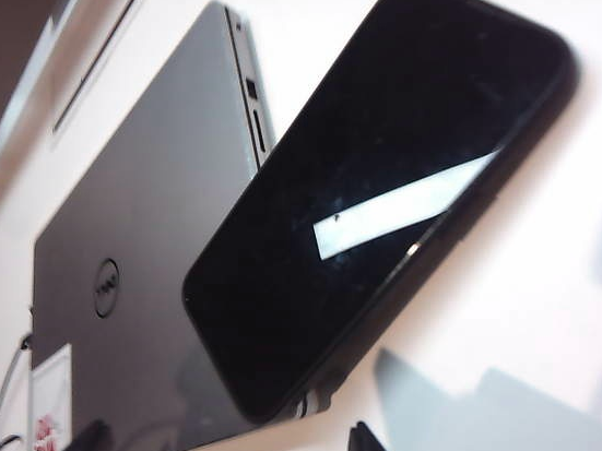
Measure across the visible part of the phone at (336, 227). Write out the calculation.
Real size ≈ 16.2 cm
Opposite edges: (222, 376), (503, 11)
Size in the image = √((503 − 222)² + (376 − 11)²) = 461 px
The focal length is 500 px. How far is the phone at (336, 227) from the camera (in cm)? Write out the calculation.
Depth = focal length × real size ÷ size in the image = 500 × 16.2 ÷ 461 = 17.6 cm
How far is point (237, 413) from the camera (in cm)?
21.0
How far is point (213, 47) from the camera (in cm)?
27.1
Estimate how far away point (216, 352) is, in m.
0.206
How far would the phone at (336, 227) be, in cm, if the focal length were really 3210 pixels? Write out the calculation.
Depth = focal length × real size ÷ size in the image = 3210 × 16.2 ÷ 461 = 112.8 cm
